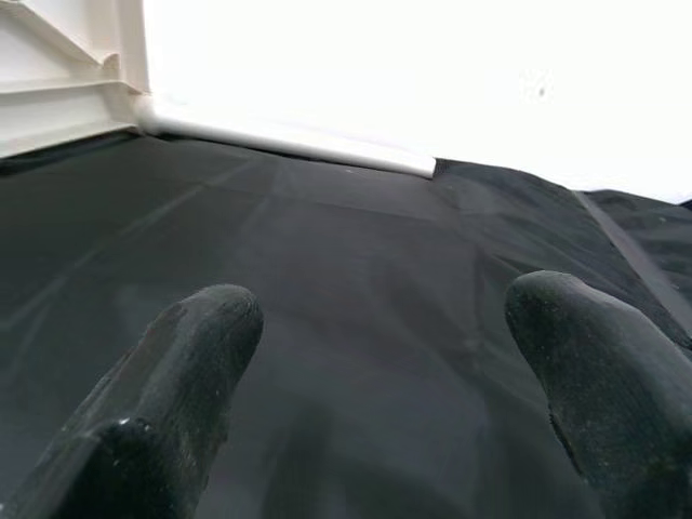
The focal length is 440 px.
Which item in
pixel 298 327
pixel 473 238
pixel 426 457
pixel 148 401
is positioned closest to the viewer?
pixel 148 401

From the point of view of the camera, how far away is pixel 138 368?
6.6cm

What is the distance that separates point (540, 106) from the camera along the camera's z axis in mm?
512

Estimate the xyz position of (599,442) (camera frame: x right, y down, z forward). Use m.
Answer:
(0.041, 0.031, 0.070)

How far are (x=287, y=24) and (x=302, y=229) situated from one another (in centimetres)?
34.8

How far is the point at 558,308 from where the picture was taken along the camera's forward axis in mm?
83

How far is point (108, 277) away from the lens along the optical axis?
23.6 centimetres

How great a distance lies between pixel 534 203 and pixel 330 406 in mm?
353

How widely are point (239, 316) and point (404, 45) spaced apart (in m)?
0.511

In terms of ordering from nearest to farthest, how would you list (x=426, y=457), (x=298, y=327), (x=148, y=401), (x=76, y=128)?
(x=148, y=401)
(x=426, y=457)
(x=298, y=327)
(x=76, y=128)

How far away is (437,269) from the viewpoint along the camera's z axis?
0.284 metres

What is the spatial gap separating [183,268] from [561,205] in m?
0.380

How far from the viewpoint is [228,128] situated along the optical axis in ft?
1.797

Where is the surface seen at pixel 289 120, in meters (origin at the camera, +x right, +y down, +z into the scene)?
(-0.078, -0.178, 0.581)

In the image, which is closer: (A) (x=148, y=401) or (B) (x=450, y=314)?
(A) (x=148, y=401)

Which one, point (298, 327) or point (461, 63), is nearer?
point (298, 327)

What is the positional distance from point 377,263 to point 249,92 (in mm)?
395

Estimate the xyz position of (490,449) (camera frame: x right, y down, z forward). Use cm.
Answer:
(5.3, 7.2, 16.1)

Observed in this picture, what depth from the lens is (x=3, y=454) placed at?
141mm

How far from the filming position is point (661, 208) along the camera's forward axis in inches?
19.06

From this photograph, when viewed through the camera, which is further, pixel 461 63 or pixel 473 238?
pixel 461 63

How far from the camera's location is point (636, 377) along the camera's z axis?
0.063 meters

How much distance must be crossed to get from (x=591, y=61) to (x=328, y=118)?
31.2 cm
